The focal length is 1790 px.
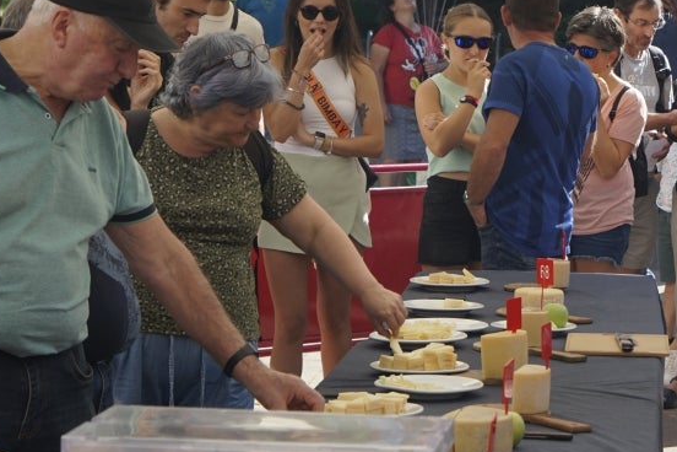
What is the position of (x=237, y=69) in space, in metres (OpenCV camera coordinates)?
(-0.25, -0.38, 4.47)

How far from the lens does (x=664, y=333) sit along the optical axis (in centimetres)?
548

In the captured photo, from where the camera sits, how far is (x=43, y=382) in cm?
377

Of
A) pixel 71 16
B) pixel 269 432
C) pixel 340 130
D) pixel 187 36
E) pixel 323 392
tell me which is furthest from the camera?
pixel 340 130

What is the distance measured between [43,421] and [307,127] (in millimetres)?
3450

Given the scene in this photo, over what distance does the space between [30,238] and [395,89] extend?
12.0 meters

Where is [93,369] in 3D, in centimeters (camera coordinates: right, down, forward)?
(-56, 33, 416)

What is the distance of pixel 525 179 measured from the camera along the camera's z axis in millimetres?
6748

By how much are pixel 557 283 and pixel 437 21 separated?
566 inches

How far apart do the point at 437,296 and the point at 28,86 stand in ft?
8.80

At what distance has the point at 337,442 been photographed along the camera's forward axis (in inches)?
97.1

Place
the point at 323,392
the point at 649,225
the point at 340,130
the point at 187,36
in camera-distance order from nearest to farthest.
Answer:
the point at 323,392, the point at 187,36, the point at 340,130, the point at 649,225

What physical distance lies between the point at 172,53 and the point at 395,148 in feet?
42.2

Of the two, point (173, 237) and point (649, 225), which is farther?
point (649, 225)

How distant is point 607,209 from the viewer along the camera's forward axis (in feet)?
26.0

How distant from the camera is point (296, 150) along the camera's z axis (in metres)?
7.15

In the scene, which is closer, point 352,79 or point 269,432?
point 269,432

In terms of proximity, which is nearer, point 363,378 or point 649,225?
point 363,378

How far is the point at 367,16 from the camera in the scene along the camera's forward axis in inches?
938

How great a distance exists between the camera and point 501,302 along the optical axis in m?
6.03

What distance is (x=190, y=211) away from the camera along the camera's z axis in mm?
4804

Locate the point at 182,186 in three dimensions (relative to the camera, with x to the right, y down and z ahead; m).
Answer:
(-0.41, -0.10, 4.81)

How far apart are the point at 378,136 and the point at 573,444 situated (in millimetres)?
3333
